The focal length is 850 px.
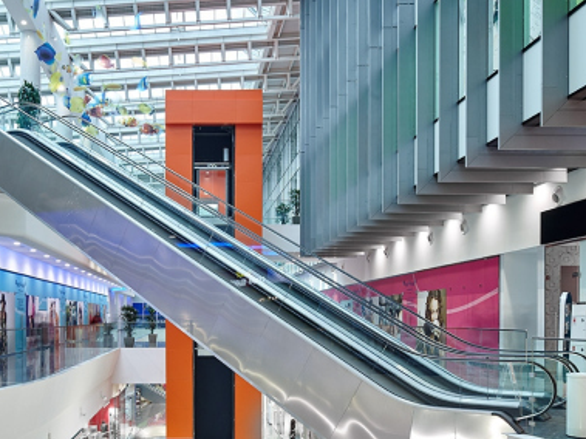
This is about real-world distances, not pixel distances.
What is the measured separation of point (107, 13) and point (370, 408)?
24709 millimetres

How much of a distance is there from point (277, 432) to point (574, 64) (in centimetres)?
3691

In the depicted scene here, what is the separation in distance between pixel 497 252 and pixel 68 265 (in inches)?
907

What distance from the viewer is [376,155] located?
17953mm

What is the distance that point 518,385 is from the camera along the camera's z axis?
8.37m

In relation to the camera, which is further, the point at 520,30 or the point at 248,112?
the point at 248,112

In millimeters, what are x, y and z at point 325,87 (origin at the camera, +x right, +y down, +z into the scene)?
(1000, -4028, 25977)

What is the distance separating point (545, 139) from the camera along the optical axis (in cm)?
1034

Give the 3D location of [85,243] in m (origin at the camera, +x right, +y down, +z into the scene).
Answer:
(-3.05, 0.36, 12.74)

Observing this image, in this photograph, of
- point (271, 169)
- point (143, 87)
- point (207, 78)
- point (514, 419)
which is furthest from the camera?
point (271, 169)

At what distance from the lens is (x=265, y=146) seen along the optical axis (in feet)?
213

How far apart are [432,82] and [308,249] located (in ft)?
53.7

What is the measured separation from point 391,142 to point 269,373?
7.47 m

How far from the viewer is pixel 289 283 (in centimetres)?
1160

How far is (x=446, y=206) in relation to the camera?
645 inches

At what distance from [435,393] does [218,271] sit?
11.8ft

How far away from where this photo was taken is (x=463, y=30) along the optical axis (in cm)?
1322

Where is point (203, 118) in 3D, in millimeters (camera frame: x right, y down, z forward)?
(-2363, -2678, 22744)

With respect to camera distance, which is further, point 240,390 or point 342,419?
point 240,390

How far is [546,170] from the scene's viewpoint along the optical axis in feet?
39.9

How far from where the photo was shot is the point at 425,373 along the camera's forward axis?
30.9 ft

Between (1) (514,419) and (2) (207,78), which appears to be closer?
(1) (514,419)

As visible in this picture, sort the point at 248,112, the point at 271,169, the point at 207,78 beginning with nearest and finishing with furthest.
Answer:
the point at 248,112, the point at 207,78, the point at 271,169
